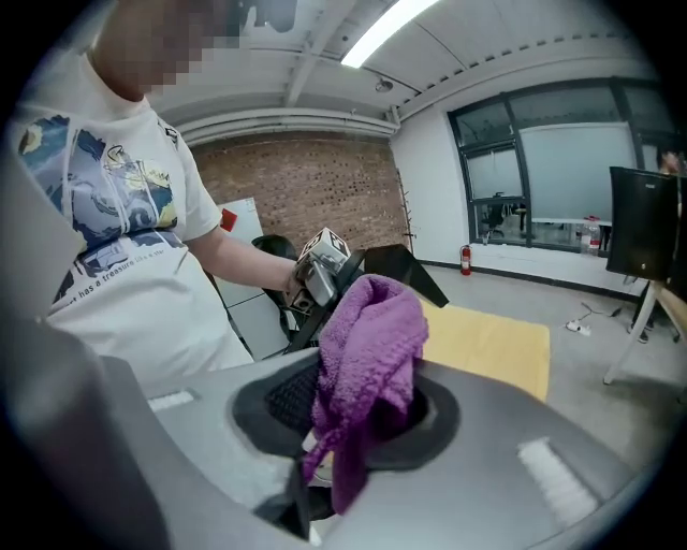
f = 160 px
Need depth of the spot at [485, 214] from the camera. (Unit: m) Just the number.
1.85
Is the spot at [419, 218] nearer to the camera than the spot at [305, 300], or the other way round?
spot at [305, 300]
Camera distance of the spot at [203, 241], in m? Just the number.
0.26
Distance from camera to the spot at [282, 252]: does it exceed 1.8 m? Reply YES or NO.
NO
